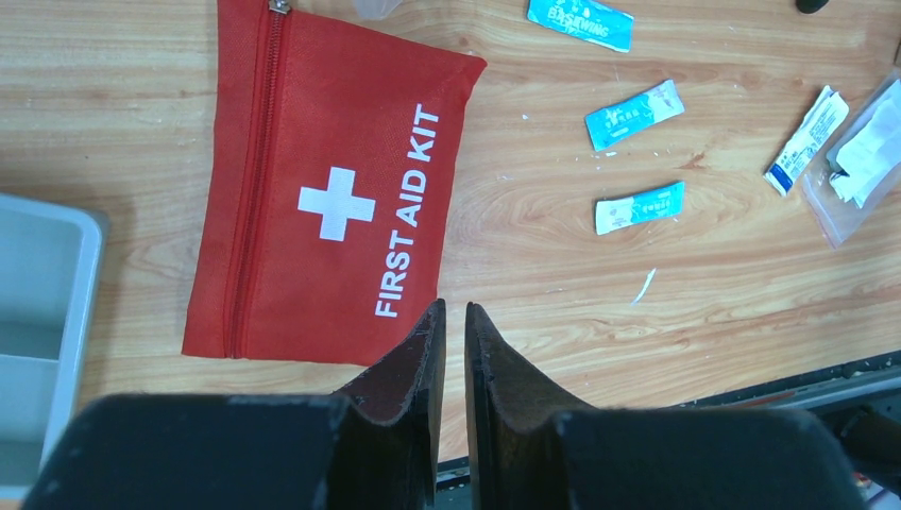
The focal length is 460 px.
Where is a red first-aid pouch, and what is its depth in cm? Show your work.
Location: (342, 100)
Edges: (212, 175), (448, 199)
Span in the image = sqrt((448 - 212)**2 + (199 - 175)**2) = 237 px
True span ~ 11.8 cm
Depth = focal length * true span / span in the image = 460 * 11.8 / 237 = 22.9 cm
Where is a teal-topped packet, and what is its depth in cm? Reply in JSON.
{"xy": [648, 206], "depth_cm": 33.1}
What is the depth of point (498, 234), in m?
0.303
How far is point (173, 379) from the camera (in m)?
0.261
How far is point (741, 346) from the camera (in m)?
0.399
